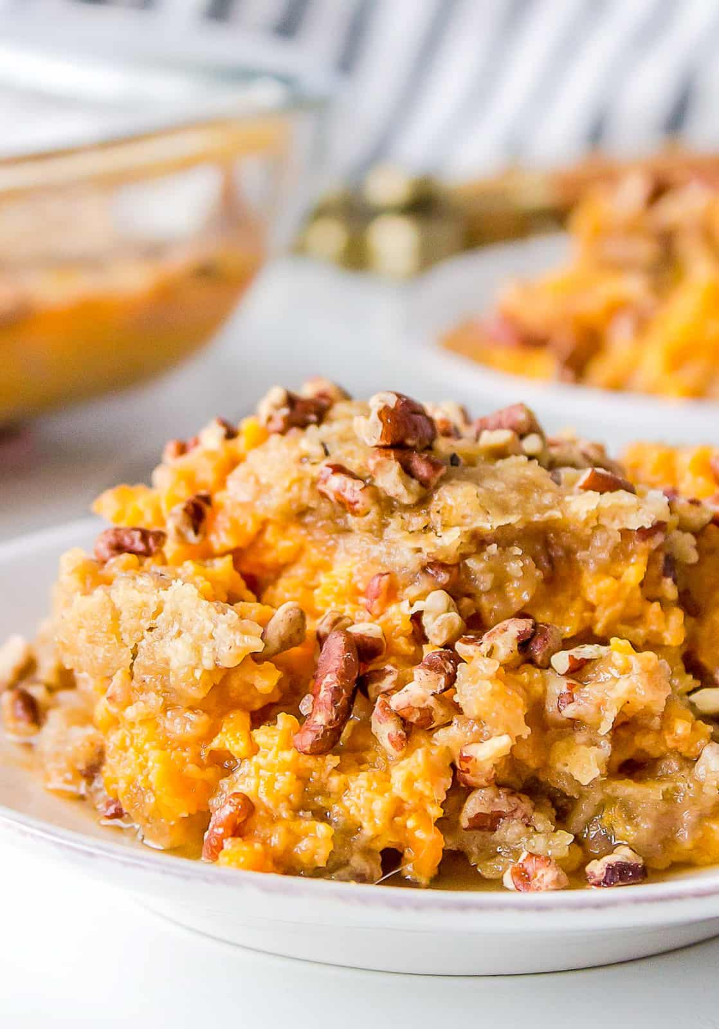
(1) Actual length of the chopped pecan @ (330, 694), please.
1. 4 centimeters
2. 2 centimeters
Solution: 2.
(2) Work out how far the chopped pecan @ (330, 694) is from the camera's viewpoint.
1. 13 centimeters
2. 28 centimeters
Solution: 2.
